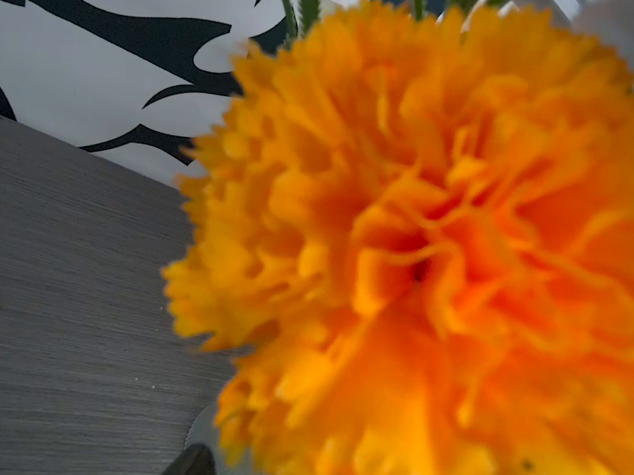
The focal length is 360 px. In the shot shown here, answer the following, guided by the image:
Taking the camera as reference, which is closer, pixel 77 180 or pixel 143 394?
pixel 143 394

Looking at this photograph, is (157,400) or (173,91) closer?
(157,400)

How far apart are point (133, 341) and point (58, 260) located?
96mm

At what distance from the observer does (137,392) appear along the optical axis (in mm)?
312

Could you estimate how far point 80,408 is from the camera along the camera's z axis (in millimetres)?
286

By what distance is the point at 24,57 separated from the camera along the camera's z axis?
0.378 meters

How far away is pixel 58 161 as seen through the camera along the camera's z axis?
408 millimetres

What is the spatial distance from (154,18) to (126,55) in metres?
0.047

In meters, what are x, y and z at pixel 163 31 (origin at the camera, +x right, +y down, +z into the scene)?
(-0.144, -0.183, 0.371)

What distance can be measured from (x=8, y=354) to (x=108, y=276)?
0.095 meters

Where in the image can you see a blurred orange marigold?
[460,271]

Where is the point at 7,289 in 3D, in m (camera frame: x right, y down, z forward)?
(-0.248, 0.041, 0.311)

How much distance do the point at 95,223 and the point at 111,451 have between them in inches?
8.24

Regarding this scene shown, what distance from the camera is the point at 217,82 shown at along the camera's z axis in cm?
40.8

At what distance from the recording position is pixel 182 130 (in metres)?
0.441

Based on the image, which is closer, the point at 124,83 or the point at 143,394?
the point at 143,394

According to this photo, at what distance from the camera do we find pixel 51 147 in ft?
1.352

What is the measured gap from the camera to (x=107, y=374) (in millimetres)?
309
